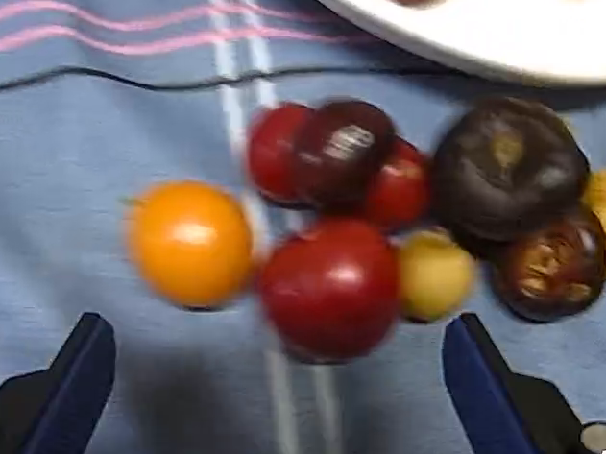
After a quarter turn clockwise, is the orange fruit at [190, 242] below or above the red fruit at [328, 289]? above
Would sliding the orange fruit at [190, 242] rightward in the image start closing the horizontal gap to the red fruit at [328, 289]? yes
